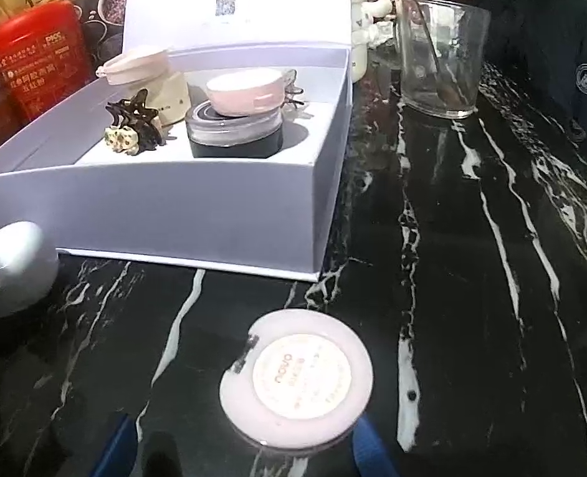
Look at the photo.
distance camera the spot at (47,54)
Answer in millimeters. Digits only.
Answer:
289
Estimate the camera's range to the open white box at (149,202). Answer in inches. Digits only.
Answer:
6.4
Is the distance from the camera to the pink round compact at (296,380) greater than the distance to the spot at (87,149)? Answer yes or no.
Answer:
No
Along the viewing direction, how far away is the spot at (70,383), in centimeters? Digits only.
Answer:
13.3
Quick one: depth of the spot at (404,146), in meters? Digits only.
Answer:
0.278
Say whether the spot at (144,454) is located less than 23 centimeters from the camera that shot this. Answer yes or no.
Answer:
Yes
